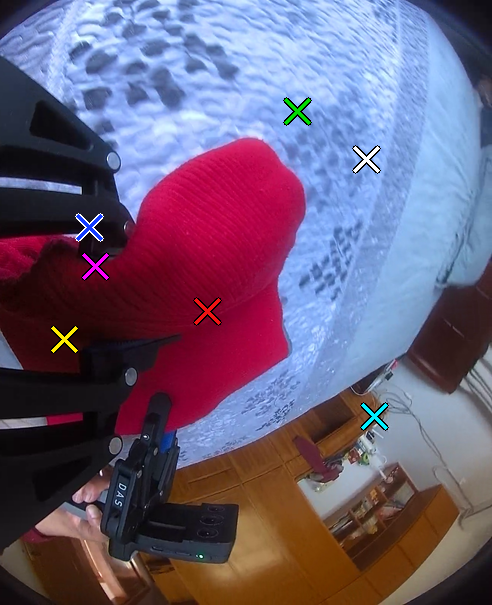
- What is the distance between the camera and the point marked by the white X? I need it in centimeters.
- 29.3 cm
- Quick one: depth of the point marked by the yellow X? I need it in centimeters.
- 7.9 cm
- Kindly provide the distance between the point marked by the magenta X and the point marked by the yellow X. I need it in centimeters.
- 3.9 cm
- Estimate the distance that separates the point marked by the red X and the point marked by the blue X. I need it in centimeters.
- 5.9 cm
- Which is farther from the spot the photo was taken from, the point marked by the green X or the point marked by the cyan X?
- the point marked by the cyan X
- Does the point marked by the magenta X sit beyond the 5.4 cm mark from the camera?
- yes
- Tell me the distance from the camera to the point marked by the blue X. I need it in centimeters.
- 6.1 cm
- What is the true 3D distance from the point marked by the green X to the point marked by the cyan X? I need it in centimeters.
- 244.4 cm
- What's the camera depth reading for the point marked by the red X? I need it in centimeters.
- 10.0 cm
